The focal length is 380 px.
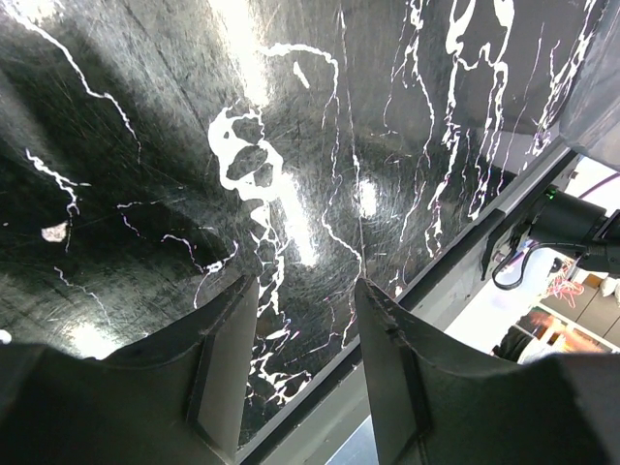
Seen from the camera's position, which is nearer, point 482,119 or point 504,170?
point 482,119

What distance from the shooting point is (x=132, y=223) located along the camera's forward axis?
11.5 centimetres

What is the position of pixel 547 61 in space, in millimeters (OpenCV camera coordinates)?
(175, -129, 276)

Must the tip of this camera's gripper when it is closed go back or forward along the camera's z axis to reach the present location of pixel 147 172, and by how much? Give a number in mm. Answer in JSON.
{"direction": "back", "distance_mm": 38}

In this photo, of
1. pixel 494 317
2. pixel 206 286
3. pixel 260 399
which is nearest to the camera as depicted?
pixel 206 286

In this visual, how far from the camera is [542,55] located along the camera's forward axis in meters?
0.265

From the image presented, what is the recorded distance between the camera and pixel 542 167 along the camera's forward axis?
0.408m

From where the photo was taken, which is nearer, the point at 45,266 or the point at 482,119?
the point at 45,266

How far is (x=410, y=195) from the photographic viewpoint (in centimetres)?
22.9

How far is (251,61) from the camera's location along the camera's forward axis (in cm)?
11.6

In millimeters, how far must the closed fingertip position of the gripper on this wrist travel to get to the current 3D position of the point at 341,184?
54

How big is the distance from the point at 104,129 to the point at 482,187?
290 millimetres

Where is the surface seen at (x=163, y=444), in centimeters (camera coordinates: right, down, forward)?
(-2.5, 3.5, 6.2)

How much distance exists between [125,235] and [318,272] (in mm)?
106

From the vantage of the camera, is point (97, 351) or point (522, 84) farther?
point (522, 84)

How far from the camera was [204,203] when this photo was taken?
130 millimetres

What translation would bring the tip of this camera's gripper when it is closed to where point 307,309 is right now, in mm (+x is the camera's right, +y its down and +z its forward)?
(0, 22, 63)

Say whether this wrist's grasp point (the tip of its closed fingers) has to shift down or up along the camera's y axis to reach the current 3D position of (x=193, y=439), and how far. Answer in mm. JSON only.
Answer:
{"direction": "down", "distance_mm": 19}

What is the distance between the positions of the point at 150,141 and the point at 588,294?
171.69 inches

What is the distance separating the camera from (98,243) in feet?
0.363

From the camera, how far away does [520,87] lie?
266 mm

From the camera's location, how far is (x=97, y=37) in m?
0.087

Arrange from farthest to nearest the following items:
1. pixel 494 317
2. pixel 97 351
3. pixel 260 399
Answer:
1. pixel 494 317
2. pixel 260 399
3. pixel 97 351

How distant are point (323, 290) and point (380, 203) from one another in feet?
0.190

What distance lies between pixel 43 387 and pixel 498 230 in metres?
0.414

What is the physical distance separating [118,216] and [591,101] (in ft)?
1.289

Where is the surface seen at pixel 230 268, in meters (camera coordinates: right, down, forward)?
(-0.033, 0.013, 0.154)
